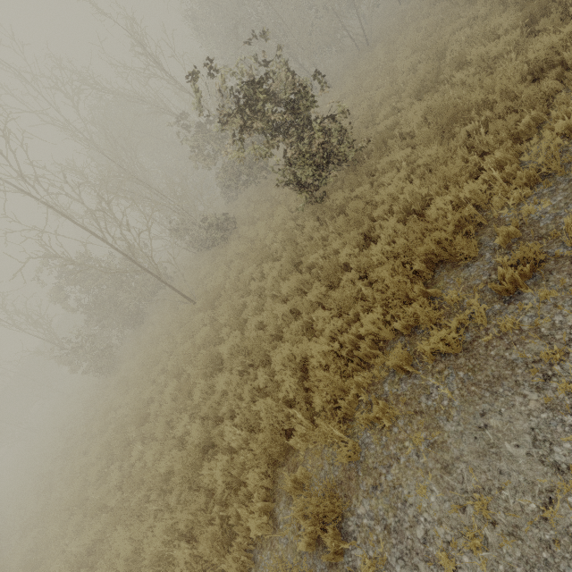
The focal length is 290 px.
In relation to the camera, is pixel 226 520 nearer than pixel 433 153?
Yes

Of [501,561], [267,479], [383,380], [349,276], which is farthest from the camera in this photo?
[349,276]

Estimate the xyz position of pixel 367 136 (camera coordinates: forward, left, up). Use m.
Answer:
(10.03, -2.87, 5.25)

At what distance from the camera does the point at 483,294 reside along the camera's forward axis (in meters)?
3.87

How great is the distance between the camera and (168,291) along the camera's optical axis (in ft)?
70.7

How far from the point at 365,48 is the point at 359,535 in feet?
82.8

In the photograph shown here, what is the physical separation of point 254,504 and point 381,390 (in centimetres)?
257

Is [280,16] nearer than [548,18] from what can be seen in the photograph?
No

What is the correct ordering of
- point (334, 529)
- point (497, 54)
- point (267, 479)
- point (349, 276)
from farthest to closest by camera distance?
point (497, 54) > point (349, 276) > point (267, 479) > point (334, 529)

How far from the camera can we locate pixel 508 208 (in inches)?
173

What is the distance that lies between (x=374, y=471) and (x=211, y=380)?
17.3ft

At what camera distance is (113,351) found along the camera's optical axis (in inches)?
718

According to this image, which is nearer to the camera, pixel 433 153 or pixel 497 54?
pixel 433 153

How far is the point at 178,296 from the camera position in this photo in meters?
17.1

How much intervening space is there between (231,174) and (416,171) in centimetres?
1146

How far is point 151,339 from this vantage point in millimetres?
15641

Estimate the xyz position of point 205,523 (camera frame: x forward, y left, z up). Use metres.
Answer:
(4.95, 1.40, -4.11)

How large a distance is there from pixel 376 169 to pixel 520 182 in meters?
4.47

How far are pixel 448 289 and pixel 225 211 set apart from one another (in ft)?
67.8

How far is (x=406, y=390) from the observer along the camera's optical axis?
3.88 m

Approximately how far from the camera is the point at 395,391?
13.1ft

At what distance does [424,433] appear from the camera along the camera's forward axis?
3404 millimetres

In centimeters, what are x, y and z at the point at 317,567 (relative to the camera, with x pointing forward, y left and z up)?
(341, -38, -336)
